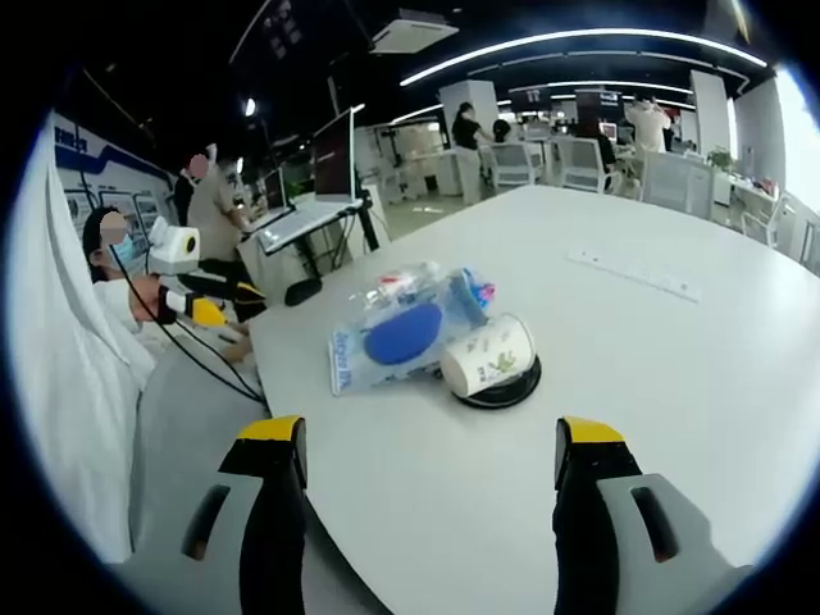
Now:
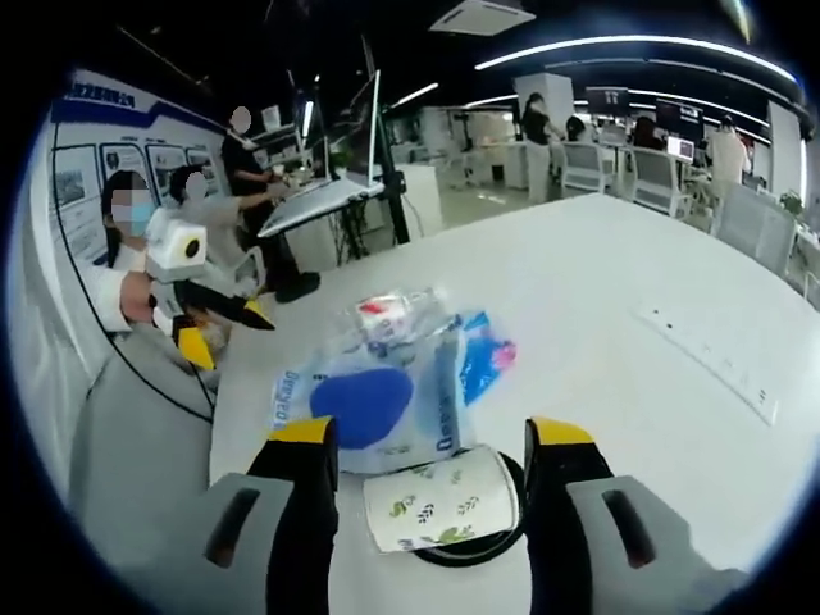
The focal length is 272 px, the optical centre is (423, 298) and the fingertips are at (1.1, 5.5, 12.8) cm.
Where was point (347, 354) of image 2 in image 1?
[382, 309]
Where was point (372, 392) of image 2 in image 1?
[414, 322]
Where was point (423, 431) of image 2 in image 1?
[458, 326]
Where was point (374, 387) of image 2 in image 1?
[414, 318]
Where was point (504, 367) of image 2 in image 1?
[487, 298]
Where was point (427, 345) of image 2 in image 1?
[441, 285]
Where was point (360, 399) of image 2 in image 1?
[406, 328]
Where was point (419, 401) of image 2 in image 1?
[448, 313]
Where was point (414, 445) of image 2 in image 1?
[455, 335]
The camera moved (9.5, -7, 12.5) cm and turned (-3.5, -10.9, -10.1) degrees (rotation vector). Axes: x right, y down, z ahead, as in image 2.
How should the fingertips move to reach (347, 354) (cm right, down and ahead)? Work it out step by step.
In image 1: (382, 309)
Lens distortion: small
With the camera's turn undone = (382, 309) rotated by (3.5, 10.9, 10.1) degrees = (434, 290)
Shift in x = 434 - 347 = 87 px
Pixels from centre = 434 - 423 = 11 px
Depth = (focal length × move right - pixels from centre × move ahead) / shift = (272 × 9.5 - 11 × 12.5) / 87 = (2584 - 137.5) / 87 = 2446.5 / 87 = 28.1 cm
Right of the camera ≈ -8.2 cm
Down from the camera ≈ 6.0 cm
Offset = (right, down, depth) - fingertips = (-8.2, 6.0, 28.1) - (1.1, 5.5, 12.8) = (-9.3, 0.5, 15.3) cm
Between the fingers? no
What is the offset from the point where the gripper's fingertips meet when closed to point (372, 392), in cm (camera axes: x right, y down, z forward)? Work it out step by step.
In image 1: (414, 322)
Lens distortion: small
With the camera's turn undone = (414, 322) rotated by (3.5, 10.9, 10.1) degrees = (463, 308)
Shift in x = 463 - 372 = 91 px
Pixels from centre = 463 - 423 = 40 px
Depth = (focal length × move right - pixels from centre × move ahead) / shift = (272 × 9.5 - 40 × 12.5) / 91 = (2584 - 500) / 91 = 2084 / 91 = 22.9 cm
Right of the camera ≈ -4.6 cm
Down from the camera ≈ 8.4 cm
Offset = (right, down, depth) - fingertips = (-4.6, 8.4, 22.9) - (1.1, 5.5, 12.8) = (-5.7, 2.9, 10.1) cm
Between the fingers? no
